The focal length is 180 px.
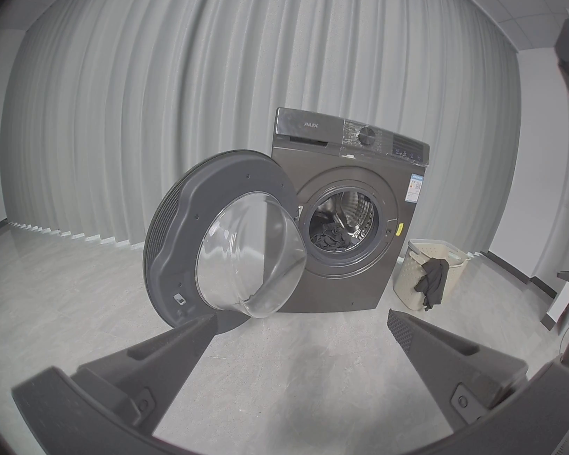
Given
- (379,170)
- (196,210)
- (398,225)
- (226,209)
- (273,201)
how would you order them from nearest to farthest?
(196,210)
(226,209)
(273,201)
(379,170)
(398,225)

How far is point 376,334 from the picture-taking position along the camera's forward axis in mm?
717

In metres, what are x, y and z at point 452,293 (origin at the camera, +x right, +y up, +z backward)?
(1.233, -0.501, -0.962)

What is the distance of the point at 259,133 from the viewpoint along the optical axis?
1.000 meters

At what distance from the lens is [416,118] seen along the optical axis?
961 mm

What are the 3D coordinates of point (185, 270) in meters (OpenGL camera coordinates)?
(-0.173, -0.075, -0.293)

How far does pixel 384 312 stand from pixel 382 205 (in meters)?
0.621

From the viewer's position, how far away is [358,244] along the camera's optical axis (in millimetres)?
771

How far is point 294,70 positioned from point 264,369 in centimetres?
148.9

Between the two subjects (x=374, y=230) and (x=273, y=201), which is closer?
(x=273, y=201)

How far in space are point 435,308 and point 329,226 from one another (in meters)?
0.887

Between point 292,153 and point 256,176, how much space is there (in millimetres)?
234

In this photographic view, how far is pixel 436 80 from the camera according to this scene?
816 millimetres

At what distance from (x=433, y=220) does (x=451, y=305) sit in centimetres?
79.8

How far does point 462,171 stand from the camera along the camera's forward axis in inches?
43.69

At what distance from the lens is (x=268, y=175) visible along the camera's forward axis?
0.402 meters

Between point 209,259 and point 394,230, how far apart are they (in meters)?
0.693

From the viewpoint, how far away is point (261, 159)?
367 millimetres

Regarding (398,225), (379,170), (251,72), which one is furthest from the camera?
(251,72)

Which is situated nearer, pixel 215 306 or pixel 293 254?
pixel 215 306

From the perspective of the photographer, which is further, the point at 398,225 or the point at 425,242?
the point at 425,242

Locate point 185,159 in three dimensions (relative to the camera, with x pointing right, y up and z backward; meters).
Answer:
(-0.617, 0.413, -1.009)

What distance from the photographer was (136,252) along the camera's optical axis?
1112 millimetres
